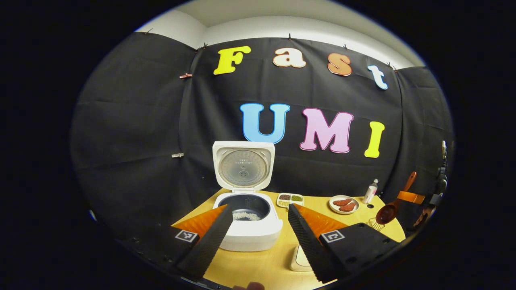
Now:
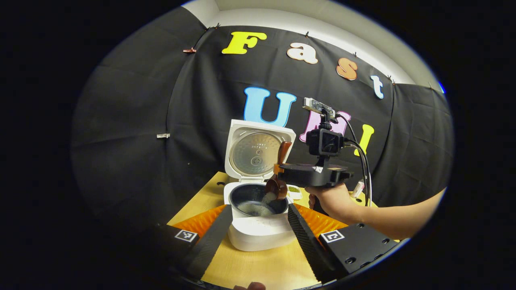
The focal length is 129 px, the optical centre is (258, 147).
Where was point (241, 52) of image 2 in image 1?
[230, 70]
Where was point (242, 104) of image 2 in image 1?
[240, 121]
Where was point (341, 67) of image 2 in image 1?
[332, 63]
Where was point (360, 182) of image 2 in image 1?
[371, 186]
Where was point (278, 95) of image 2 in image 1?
[271, 107]
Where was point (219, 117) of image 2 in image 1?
[222, 135]
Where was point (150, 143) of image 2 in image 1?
[167, 162]
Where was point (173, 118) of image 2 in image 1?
[184, 139]
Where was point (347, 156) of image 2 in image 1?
[357, 159]
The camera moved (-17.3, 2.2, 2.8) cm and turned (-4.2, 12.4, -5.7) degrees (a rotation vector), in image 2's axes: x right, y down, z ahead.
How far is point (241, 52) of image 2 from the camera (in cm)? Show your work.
Match in image 1: (230, 70)
Lens distortion: too large to triangulate
Estimated depth: about 63.9 cm
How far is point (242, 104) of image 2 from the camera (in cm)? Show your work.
Match in image 1: (240, 121)
Lens distortion: too large to triangulate
Estimated depth: about 73.9 cm
